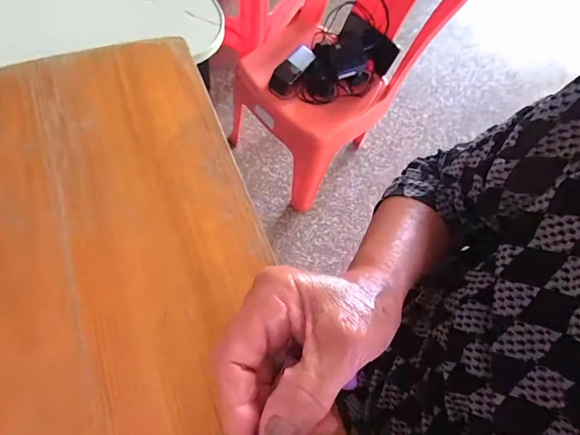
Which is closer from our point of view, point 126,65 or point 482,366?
point 482,366

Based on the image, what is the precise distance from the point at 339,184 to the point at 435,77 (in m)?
0.558

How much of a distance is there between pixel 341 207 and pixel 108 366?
0.962 meters

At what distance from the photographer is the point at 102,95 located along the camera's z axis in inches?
12.61

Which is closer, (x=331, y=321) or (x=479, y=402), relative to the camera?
(x=331, y=321)

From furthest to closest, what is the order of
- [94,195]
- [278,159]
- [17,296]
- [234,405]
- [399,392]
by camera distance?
1. [278,159]
2. [399,392]
3. [94,195]
4. [17,296]
5. [234,405]

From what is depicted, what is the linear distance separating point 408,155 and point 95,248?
1145 millimetres

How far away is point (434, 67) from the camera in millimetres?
1380

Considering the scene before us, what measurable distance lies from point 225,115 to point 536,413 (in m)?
1.200

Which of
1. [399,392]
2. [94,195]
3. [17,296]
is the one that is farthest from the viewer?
[399,392]

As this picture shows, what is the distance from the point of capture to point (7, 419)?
21.6 cm

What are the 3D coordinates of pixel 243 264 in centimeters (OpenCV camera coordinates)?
(-3.6, 3.6, 27.6)

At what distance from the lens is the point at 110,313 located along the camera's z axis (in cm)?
24.6

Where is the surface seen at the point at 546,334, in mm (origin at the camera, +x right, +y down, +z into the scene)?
(144, 67, 225)

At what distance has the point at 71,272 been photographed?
0.252 m

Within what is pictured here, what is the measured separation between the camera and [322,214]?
1.129m

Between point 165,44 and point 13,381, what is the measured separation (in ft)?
1.042

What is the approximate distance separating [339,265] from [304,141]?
39.3 cm

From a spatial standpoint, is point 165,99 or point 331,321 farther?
point 165,99

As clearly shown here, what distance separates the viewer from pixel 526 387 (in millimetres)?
228

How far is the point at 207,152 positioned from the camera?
12.49 inches

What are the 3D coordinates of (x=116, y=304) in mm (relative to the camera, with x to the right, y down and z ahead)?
(-122, 61, 248)

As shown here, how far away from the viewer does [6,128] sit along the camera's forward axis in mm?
291
